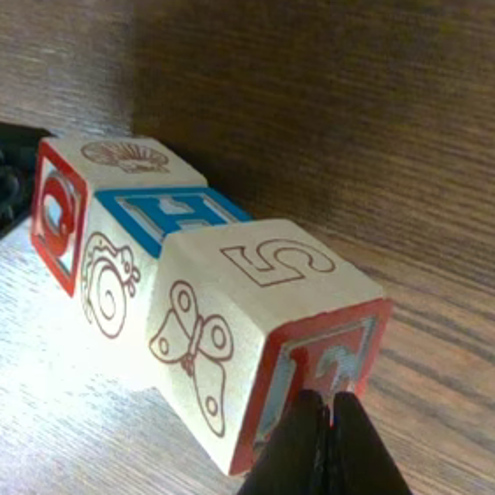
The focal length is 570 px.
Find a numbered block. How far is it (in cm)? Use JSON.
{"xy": [86, 167], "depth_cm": 13.0}
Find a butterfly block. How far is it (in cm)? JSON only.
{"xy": [269, 311], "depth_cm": 9.1}
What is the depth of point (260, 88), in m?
0.142
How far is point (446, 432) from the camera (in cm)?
14.2
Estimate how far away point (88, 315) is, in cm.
12.4
